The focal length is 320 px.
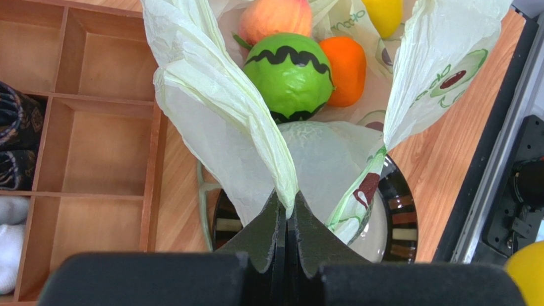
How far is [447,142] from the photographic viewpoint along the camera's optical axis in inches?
15.97

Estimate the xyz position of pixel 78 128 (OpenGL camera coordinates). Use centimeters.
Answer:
(-18.9, 2.4, -32.3)

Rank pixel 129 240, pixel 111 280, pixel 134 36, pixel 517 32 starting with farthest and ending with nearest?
pixel 517 32 > pixel 134 36 > pixel 129 240 > pixel 111 280

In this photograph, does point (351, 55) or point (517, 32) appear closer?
point (351, 55)

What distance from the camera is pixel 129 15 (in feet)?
1.008

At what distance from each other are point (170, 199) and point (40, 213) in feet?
0.346

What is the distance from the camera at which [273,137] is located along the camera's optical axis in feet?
0.430

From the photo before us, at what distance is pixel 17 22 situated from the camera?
0.328 meters

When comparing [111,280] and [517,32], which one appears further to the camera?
[517,32]

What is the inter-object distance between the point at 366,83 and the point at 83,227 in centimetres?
32.3

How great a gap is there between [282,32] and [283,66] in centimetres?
6.6

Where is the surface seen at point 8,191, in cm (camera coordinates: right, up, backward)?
(-20.6, -3.0, -26.1)

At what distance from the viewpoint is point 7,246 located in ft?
0.845

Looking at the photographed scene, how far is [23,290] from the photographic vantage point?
0.845ft

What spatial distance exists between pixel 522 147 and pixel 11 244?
0.572 m

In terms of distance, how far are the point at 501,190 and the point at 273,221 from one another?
42.4 cm

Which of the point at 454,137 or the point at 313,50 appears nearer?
the point at 313,50

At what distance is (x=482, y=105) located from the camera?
42.7cm

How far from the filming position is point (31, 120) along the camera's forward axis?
0.260 m

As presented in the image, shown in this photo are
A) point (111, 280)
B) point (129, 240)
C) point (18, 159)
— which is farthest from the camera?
point (129, 240)

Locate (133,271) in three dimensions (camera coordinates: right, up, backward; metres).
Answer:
(-0.014, -0.012, -0.034)

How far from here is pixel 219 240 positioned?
310mm

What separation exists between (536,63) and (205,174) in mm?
505
